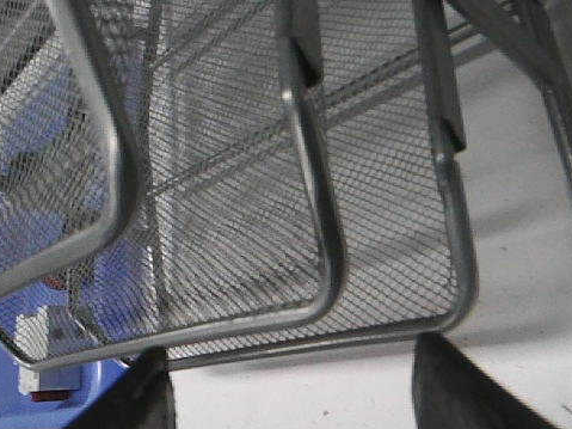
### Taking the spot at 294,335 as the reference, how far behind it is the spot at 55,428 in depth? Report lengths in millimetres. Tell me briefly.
I'd say 202 millimetres.

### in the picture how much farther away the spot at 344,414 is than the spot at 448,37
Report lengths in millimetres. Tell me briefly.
The gap is 95 millimetres.

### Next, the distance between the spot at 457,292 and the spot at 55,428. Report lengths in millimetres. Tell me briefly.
About 388 millimetres.

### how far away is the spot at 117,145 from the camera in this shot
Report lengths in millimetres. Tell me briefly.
That's 104 millimetres.

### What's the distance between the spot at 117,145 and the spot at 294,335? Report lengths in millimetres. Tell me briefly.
About 169 millimetres.

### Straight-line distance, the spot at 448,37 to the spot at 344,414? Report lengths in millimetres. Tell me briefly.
The distance is about 177 millimetres.

